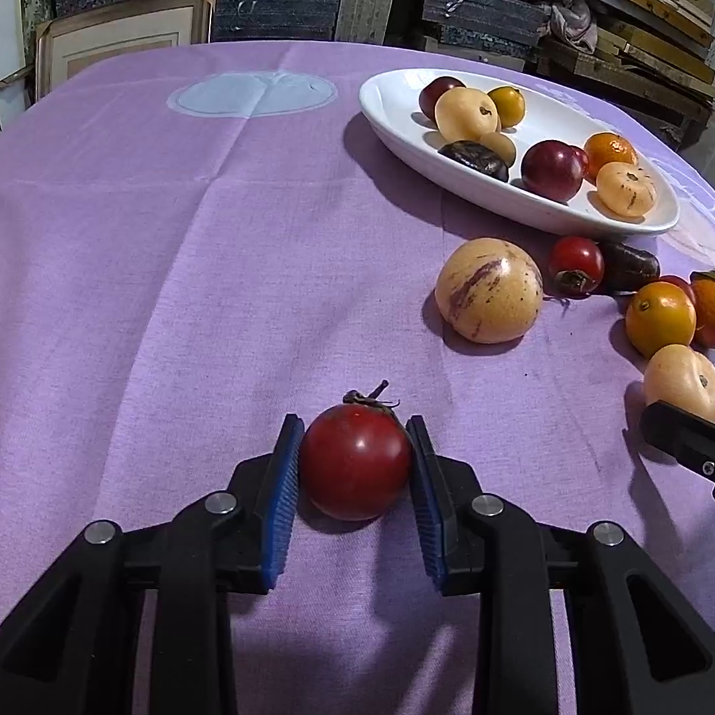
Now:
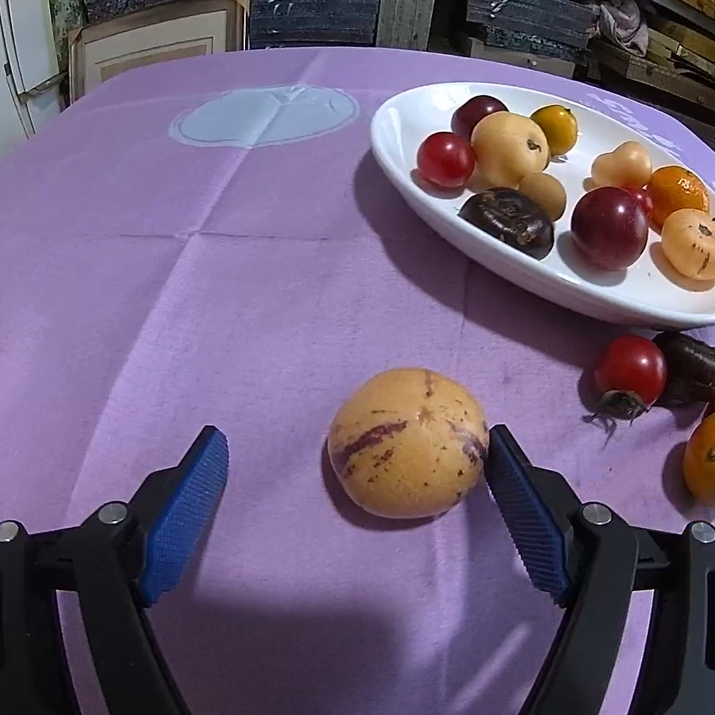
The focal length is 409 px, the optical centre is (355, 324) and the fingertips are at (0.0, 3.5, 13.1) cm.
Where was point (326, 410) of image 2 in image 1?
[354, 289]
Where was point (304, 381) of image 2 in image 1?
[331, 271]
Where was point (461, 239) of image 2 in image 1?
[440, 171]
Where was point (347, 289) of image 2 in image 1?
[352, 211]
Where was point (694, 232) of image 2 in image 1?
[622, 177]
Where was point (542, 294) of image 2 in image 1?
[503, 212]
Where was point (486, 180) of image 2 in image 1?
[450, 137]
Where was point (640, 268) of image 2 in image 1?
[580, 206]
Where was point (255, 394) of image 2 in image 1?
[292, 283]
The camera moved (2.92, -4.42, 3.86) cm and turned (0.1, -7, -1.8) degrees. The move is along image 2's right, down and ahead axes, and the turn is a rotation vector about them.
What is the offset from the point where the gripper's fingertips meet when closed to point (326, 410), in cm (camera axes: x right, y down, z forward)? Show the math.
Same point in image 1: (354, 289)
Lens distortion: small
Without the rotation = (354, 289) rotated by (-0.1, 7, 1.8) degrees = (405, 290)
Parallax in y = 290 − 410 = -120 px
Pixels from centre = 290 − 324 = -34 px
Depth = (focal length × move down − pixels from centre × move ahead) / parallax = (409 × (-4.42) − (-34) × 3.86) / (-120) = (-1807.78 − (-131.24)) / (-120) = -1676.54 / (-120) = 14.0 cm
Right of the camera = (x − centre x) × depth / focal length = (326 − 355) × 14.0 / 409 = -1.0 cm
Down from the camera = (y − centre y) × depth / focal length = (410 − 324) × 14.0 / 409 = 2.9 cm
From the fingertips = (right, down, depth) − fingertips = (-1.0, 2.9, 14.0) − (0.0, 3.5, 13.1) = (-1.0, -0.6, 0.9) cm
Between the fingers? maybe
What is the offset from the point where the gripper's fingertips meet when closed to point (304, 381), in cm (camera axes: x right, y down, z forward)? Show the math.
Same point in image 1: (331, 271)
Lens distortion: small
Without the rotation = (331, 271) rotated by (-0.1, 7, 1.8) degrees = (383, 272)
Parallax in y = 272 − 381 = -109 px
Pixels from centre = 272 − 324 = -52 px
Depth = (focal length × move down − pixels from centre × move ahead) / parallax = (409 × (-4.42) − (-52) × 3.86) / (-109) = (-1807.78 − (-200.72)) / (-109) = -1607.06 / (-109) = 14.7 cm
Right of the camera = (x − centre x) × depth / focal length = (304 − 355) × 14.7 / 409 = -1.8 cm
Down from the camera = (y − centre y) × depth / focal length = (381 − 324) × 14.7 / 409 = 2.0 cm
From the fingertips = (right, down, depth) − fingertips = (-1.8, 2.0, 14.7) − (0.0, 3.5, 13.1) = (-1.8, -1.5, 1.6) cm
Between the fingers? no
